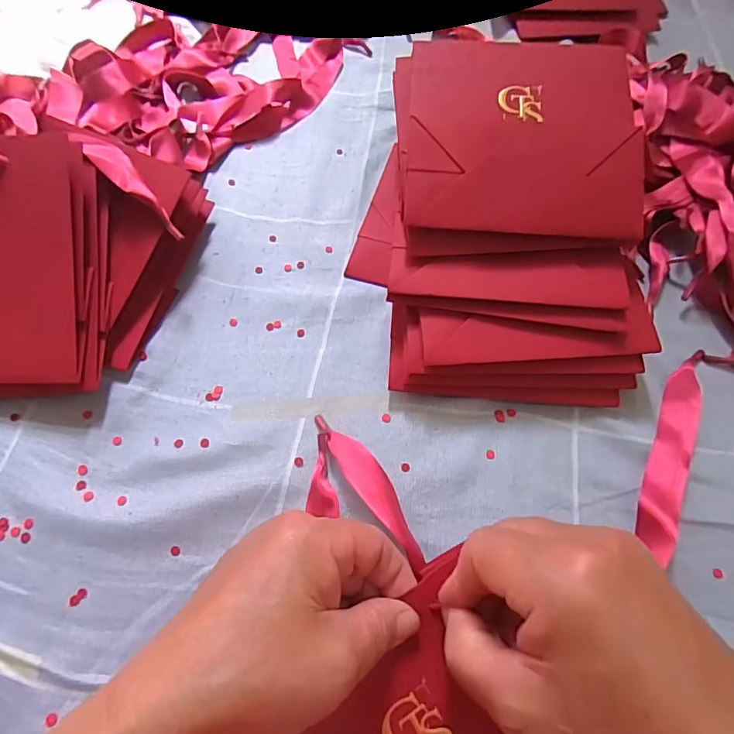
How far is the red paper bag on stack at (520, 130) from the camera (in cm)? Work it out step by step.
Endpoints: (399, 142), (643, 142)
Actual size ≈ 15.5 cm
Apparent size = 643 − 399 = 244 px
Focal length ≈ 470 px
Depth = focal length × actual size ÷ apparent size = 470 × 15.5 ÷ 244 = 29.9 cm
